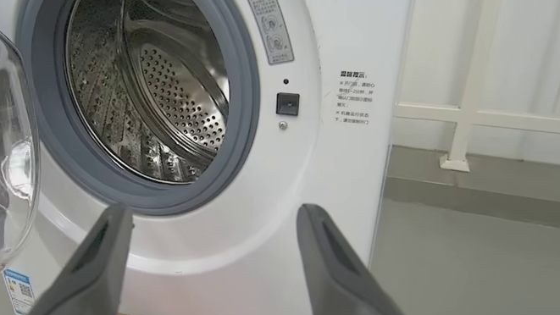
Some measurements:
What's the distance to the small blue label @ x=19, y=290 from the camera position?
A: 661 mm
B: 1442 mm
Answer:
A: 661 mm
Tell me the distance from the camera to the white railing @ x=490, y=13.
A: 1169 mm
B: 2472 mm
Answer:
A: 1169 mm
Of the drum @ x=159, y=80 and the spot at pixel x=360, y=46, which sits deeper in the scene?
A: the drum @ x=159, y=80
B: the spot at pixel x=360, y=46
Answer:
A: the drum @ x=159, y=80
